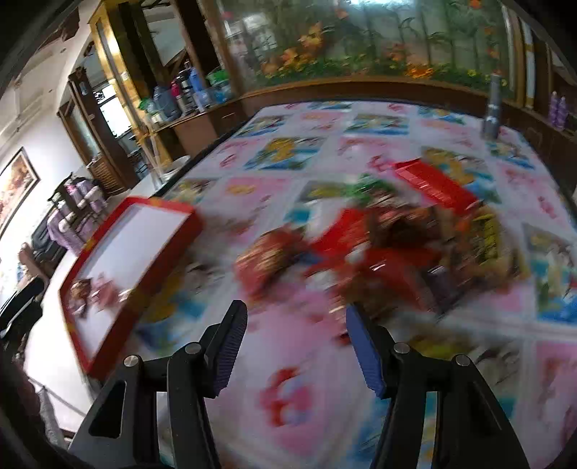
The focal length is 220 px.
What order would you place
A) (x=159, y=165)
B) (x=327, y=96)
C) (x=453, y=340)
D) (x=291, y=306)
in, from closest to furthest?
(x=453, y=340) → (x=291, y=306) → (x=327, y=96) → (x=159, y=165)

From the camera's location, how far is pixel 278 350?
6.29 inches

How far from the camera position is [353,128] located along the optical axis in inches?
15.21

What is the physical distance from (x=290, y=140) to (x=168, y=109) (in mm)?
1674

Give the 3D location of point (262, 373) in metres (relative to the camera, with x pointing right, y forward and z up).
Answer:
(-0.024, 0.149, -0.096)

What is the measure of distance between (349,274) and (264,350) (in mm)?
89

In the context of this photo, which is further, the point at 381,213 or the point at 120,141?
the point at 120,141

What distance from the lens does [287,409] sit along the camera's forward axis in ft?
0.420

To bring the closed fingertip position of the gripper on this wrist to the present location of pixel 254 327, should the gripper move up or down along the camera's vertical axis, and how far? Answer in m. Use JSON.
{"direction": "down", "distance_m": 0.030}

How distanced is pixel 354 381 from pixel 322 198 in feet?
0.661

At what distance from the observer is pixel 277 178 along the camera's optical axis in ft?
1.043

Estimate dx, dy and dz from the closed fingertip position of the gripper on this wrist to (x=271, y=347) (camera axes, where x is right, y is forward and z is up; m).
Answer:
(-0.020, 0.034, -0.041)

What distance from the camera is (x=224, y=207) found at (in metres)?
0.303

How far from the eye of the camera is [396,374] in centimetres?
6.4

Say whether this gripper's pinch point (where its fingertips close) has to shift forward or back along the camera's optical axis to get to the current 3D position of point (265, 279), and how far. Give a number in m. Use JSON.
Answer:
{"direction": "forward", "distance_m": 0.060}

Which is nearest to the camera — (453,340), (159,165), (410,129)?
(453,340)

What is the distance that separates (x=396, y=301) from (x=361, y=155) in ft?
0.784

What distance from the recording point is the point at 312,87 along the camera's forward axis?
3.391 feet

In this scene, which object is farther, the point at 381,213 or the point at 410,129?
the point at 410,129

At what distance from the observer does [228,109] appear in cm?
126.4

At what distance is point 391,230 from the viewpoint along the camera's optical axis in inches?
6.30

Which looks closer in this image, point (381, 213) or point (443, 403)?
point (443, 403)

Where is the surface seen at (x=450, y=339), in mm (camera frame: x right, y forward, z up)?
(119, 128, -69)

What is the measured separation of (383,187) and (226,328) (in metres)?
0.207

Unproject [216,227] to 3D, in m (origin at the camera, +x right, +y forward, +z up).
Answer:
(-0.103, 0.278, 0.028)

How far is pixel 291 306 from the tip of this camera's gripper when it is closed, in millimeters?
55
